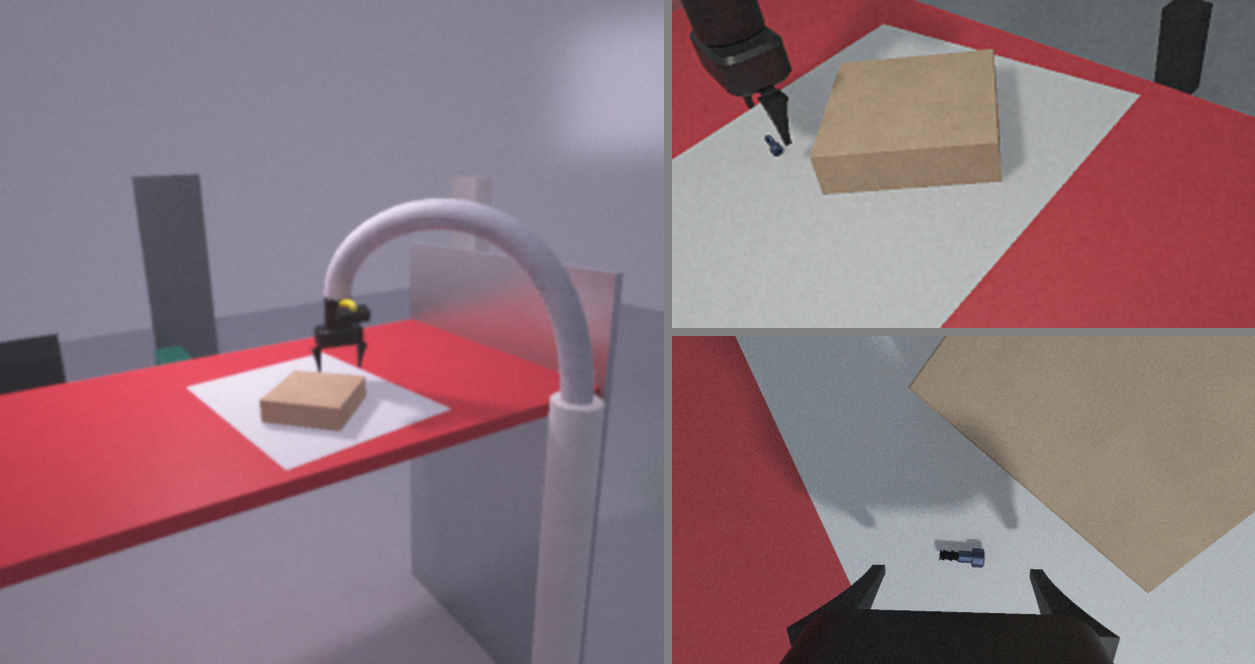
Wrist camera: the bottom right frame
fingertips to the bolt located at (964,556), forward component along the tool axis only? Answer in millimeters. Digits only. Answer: 18
